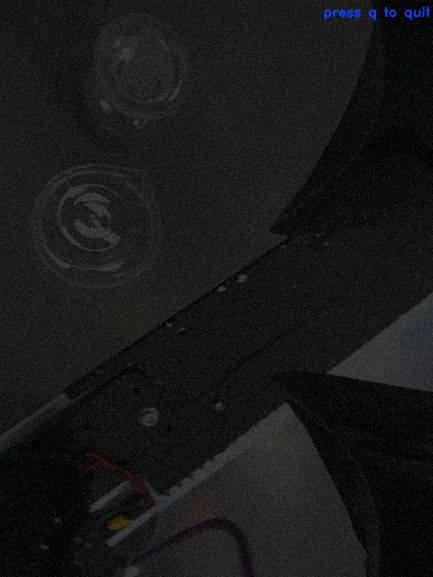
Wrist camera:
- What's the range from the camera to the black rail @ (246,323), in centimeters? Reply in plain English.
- The camera is separated from the black rail @ (246,323) by 30 cm.
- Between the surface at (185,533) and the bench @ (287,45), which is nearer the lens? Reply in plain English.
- Between the bench @ (287,45) and the surface at (185,533), the one more in the foreground is the bench @ (287,45).
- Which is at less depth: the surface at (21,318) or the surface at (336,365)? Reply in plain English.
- Comparing the surface at (21,318) and the surface at (336,365), the smaller distance from the camera belongs to the surface at (21,318).
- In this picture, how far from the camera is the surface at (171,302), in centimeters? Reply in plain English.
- The z-distance from the camera to the surface at (171,302) is 28 cm.
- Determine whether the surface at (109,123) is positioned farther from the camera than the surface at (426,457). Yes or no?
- Yes
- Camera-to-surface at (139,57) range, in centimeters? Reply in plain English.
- In this image, the depth of the surface at (139,57) is roughly 16 cm.
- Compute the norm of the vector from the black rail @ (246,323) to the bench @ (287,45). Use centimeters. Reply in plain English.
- A string stretched from the black rail @ (246,323) to the bench @ (287,45) would measure 19 cm.
